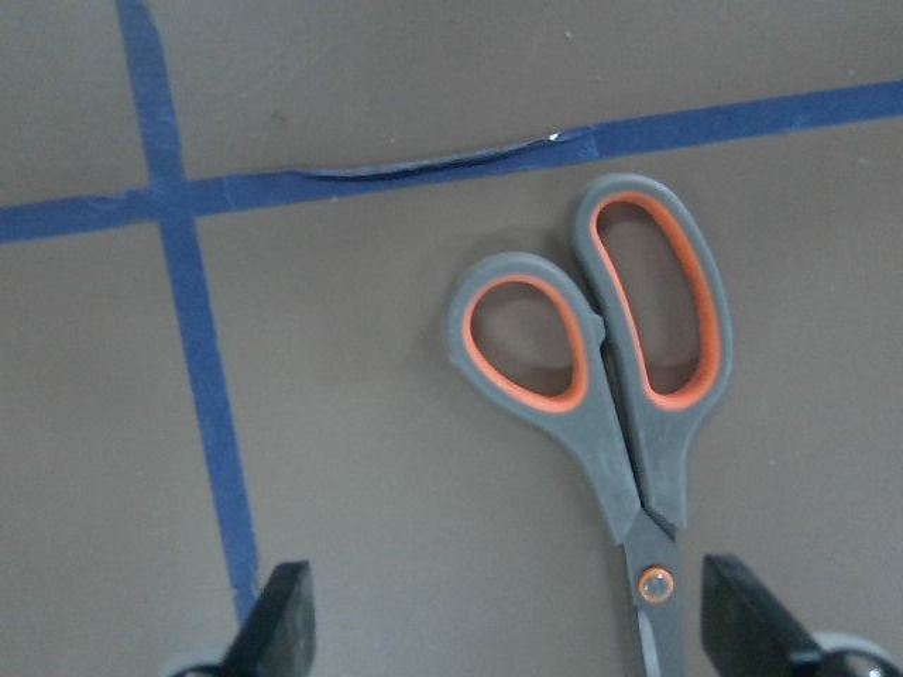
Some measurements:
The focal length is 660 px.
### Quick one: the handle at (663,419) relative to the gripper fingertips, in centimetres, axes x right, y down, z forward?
(4.9, -3.5, 2.9)

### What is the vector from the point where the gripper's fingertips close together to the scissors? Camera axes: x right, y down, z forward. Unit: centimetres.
(3.9, -3.1, 3.0)

